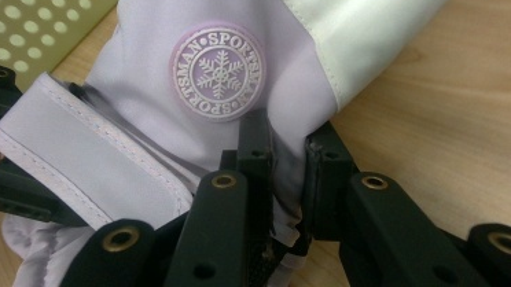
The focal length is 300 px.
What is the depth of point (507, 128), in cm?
13.8
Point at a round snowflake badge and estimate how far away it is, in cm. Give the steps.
Pixel: (219, 70)
Edges: (173, 73), (264, 73)
Size in pixels = 264 - 173 = 91 px
Physical size ≈ 2.7 cm
Depth = focal length × physical size / size in pixels = 300 × 2.7 / 91 = 8.9 cm
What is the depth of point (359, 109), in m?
0.165
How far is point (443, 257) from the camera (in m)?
0.048
